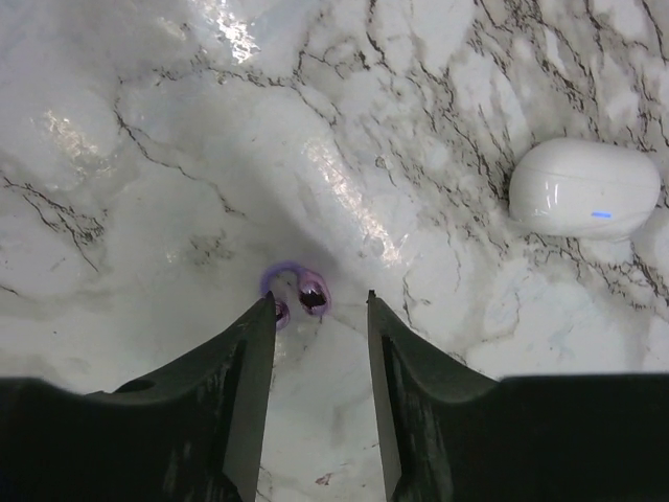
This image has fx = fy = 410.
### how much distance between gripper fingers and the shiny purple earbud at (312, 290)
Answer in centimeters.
1.6 centimeters

